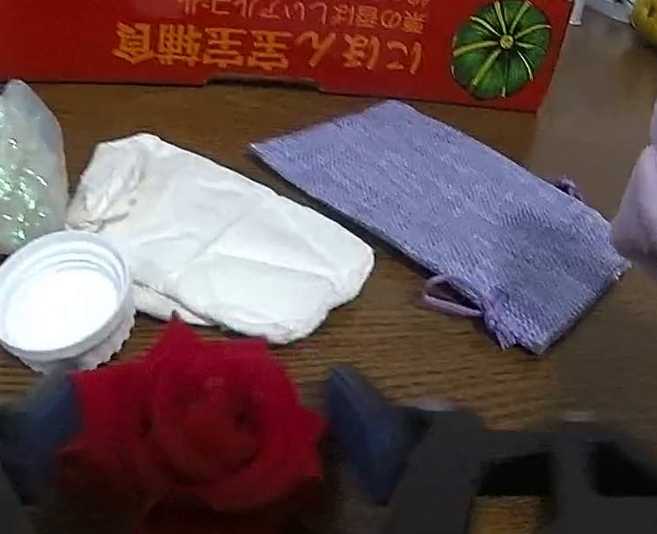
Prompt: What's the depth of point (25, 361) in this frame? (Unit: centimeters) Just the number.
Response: 15.7

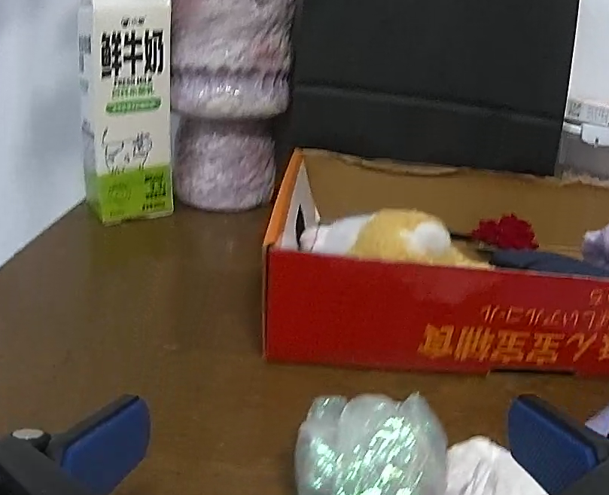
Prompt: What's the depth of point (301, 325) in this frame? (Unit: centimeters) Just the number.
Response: 30.5

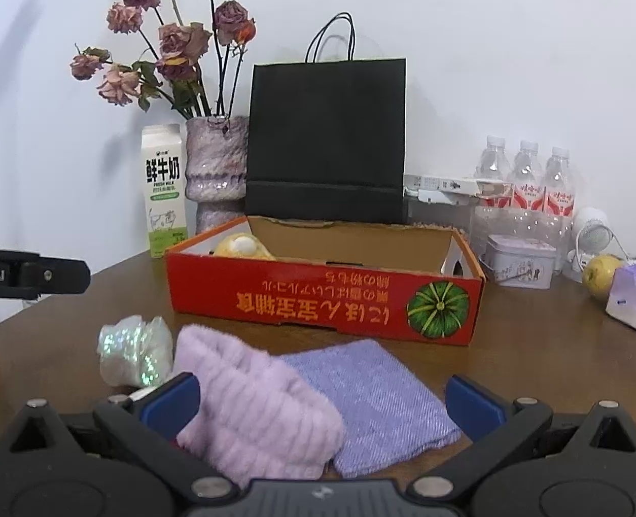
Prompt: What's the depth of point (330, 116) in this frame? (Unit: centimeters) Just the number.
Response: 55.1

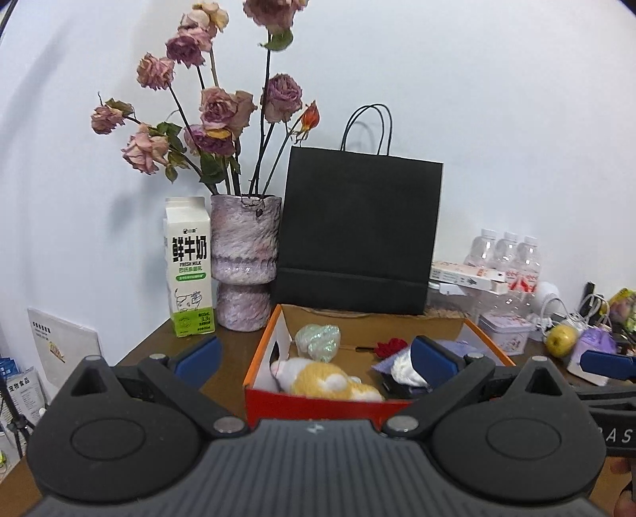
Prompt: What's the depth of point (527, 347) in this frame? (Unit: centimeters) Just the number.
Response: 50.1

